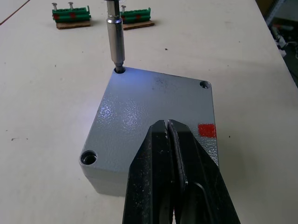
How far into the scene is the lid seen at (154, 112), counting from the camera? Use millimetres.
114
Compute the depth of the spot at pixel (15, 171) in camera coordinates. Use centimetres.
13.4
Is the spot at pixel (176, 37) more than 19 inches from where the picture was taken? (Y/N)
N
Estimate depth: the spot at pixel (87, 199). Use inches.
5.0
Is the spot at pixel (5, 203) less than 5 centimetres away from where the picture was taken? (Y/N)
N
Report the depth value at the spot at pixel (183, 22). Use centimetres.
28.5
